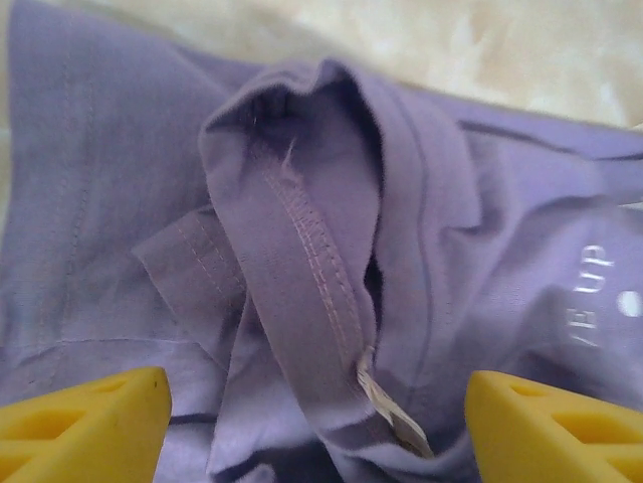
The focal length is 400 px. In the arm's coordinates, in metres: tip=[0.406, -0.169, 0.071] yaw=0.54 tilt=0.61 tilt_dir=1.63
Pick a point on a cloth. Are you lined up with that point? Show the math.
Cloth: pixel (162, 216)
Where the gripper would land if it went straight down: (300, 373)
Offset right in the image: about -0.039 m
Offset up in the image: about 0.047 m
Image right, in the arm's axes = (cos(yaw), sin(yaw)) = (cos(0.54), sin(0.54)) = (0.858, 0.514)
Image up, in the arm's axes = (-sin(yaw), cos(yaw)) = (-0.514, 0.858)
Move = offset right * image right + offset up * image up = -0.039 * (0.858, 0.514) + 0.047 * (-0.514, 0.858) = (-0.058, 0.020) m
New position = tip + move = (0.406, -0.169) + (-0.058, 0.020) = (0.348, -0.149) m
Distance to move = sqrt((-0.058)^2 + 0.020^2) = 0.061 m
Lined up (within 0.02 m)? 0.061 >= 0.02, so no
